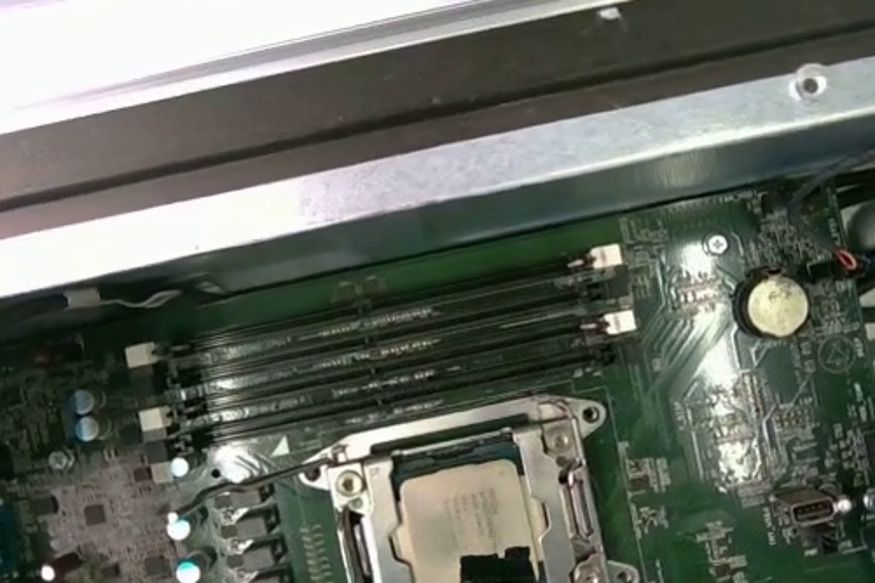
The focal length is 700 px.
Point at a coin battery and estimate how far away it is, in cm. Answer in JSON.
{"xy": [771, 306], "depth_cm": 22.4}
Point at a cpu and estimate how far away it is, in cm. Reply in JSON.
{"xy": [465, 514], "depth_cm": 22.1}
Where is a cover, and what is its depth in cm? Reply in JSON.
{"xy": [360, 548], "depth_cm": 22.5}
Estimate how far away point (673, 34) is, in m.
0.079
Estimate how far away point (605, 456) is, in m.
0.229
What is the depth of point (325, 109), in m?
0.079
